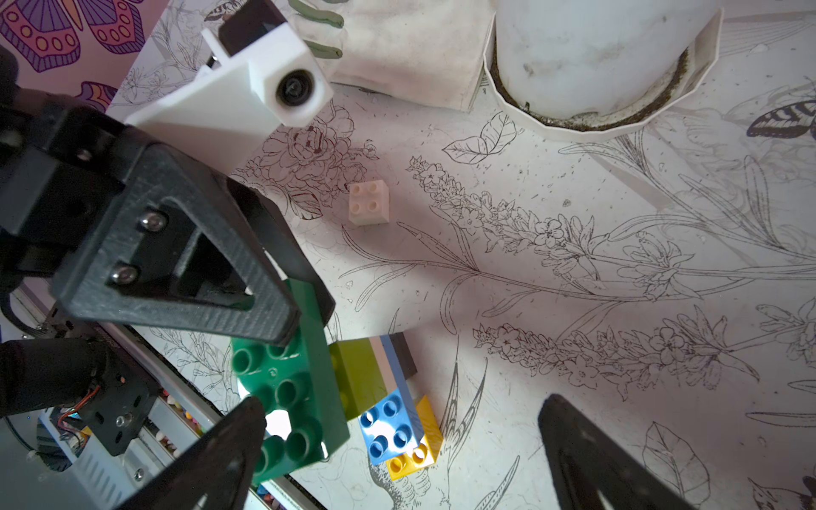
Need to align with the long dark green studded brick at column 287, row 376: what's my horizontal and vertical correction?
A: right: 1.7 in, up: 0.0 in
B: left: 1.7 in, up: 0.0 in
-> B
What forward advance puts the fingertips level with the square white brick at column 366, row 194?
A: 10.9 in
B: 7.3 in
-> B
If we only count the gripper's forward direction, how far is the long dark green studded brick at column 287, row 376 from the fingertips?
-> 0.5 in
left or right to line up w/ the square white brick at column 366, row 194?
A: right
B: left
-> B
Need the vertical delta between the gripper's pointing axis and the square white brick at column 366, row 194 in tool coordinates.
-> up: 0.6 in
